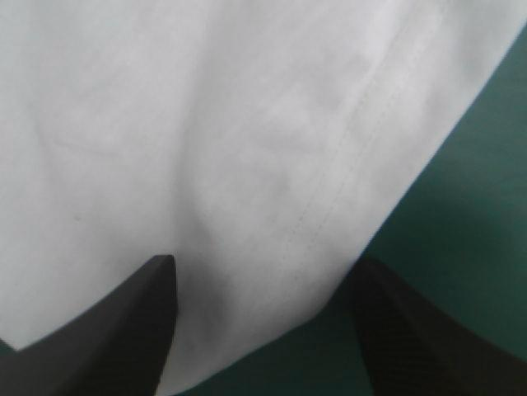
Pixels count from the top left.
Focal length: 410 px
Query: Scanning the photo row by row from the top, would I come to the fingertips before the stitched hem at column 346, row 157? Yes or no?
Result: No
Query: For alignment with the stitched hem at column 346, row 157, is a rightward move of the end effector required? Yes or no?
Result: Yes
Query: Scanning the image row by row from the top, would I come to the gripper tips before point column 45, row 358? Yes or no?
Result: Yes
